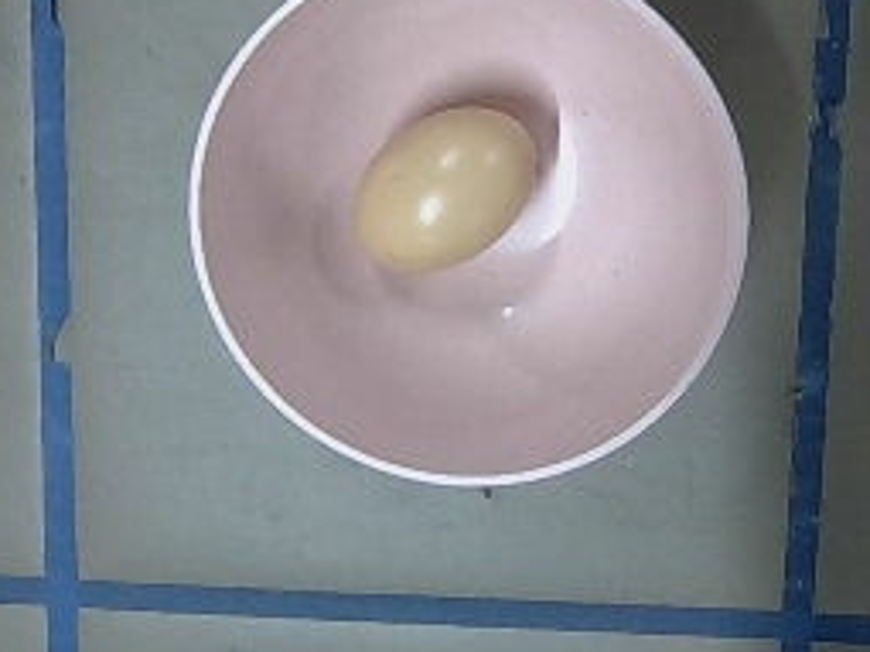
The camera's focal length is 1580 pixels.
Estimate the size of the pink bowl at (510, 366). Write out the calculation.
Physical size ≈ 15.1 cm
Edges: (273, 16), (664, 407)
Size in pixels = √((664 - 273)² + (407 - 16)²) = 553 px
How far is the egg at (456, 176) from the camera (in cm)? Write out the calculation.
Physical size ≈ 5.7 cm
Edges: (375, 259), (512, 121)
Size in pixels = √((512 - 375)² + (259 - 121)²) = 194 px
Distance from the camera = focal length · physical size / size in pixels = 1580 · 5.7 / 194 = 46.4 cm
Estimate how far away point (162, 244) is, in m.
0.49
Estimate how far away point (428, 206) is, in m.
0.45
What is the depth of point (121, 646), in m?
0.52
